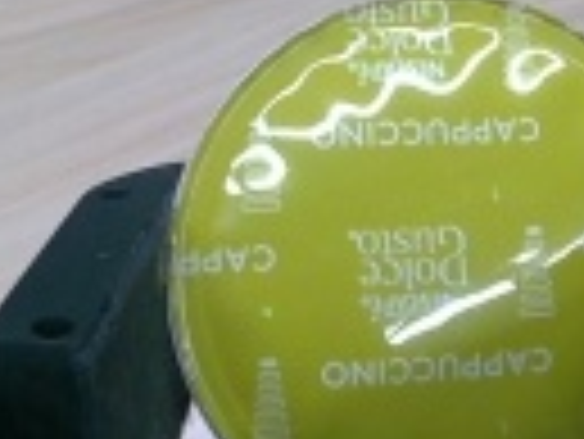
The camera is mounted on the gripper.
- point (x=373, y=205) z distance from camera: 8.2 centimeters.
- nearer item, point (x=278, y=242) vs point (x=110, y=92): Point (x=278, y=242).
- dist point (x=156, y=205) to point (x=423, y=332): 2.7 centimeters.
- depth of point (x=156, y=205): 9.1 centimeters.
